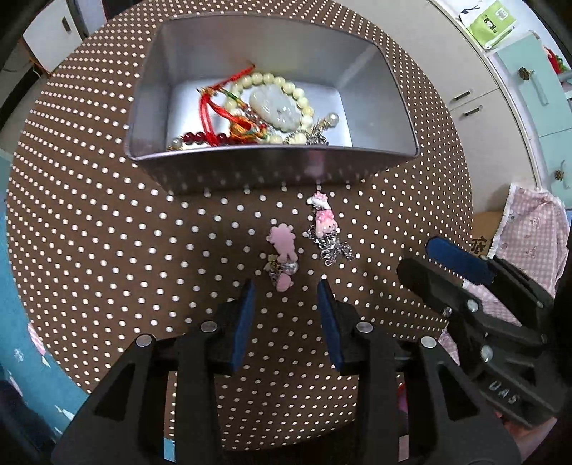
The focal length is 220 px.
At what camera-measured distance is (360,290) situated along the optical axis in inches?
8.64

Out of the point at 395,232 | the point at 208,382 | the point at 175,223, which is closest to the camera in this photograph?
the point at 208,382

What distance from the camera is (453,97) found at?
0.588 m

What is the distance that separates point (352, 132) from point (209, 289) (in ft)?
0.704

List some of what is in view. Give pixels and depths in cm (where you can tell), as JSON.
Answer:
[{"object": "silver chain", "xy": [323, 223]}, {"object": "silver tin box", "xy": [250, 167]}, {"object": "small bell", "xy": [282, 246], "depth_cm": 19.5}, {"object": "pale jade pendant", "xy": [273, 104]}]

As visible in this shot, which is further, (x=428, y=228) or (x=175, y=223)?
(x=428, y=228)

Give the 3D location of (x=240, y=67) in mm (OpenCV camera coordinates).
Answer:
(-47, -171, 180)

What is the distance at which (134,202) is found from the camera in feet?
0.523

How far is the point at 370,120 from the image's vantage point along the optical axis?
7.50 inches

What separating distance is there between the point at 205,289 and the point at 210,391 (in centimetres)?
13.3

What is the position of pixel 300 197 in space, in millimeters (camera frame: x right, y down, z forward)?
(14, -32, 204)

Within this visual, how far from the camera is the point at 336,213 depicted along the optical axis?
0.702 feet

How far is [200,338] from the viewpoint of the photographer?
72 millimetres

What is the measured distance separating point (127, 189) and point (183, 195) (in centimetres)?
5.6

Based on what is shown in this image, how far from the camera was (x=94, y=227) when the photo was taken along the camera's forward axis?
146mm

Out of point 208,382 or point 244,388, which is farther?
point 244,388

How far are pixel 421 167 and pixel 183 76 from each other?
311mm

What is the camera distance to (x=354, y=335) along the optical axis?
77 mm
